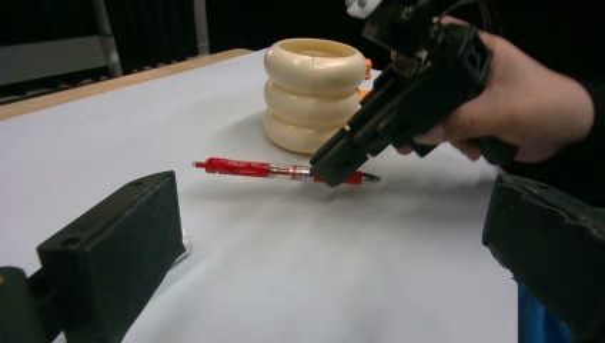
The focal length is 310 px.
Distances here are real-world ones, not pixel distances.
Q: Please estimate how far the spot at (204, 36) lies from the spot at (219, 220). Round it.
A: approximately 2.79 metres
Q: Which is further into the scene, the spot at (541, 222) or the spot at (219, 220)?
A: the spot at (219, 220)
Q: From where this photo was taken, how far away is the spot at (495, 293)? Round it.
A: approximately 0.20 metres
